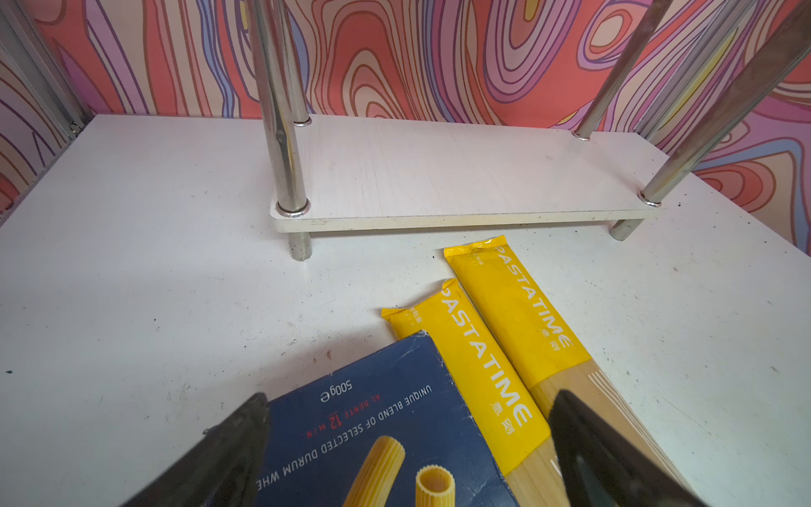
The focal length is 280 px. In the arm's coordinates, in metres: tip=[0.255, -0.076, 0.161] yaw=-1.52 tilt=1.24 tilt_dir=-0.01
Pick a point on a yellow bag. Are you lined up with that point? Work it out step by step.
Yellow bag: pixel (547, 354)
Going straight down, the gripper lands at: (380, 463)
Offset right in the image ≈ 0.150 m
Offset up in the image ≈ 0.083 m
Image right, in the arm's axes = (cos(yaw), sin(yaw)) = (cos(-1.52), sin(-1.52)) = (0.051, -0.999)
Image up, in the arm's axes = (-sin(yaw), cos(yaw)) = (0.999, 0.051)
Move = offset right × image right + offset up × image up = 0.150 × (0.051, -0.999) + 0.083 × (0.999, 0.051) = (0.091, -0.146) m
New position = tip + move = (0.255, -0.076) + (0.091, -0.146) = (0.346, -0.222) m
Distance to move = √(0.091² + (-0.146)²) = 0.172 m
Lined up (within 0.02 m)? 0.172 ≥ 0.02, so no
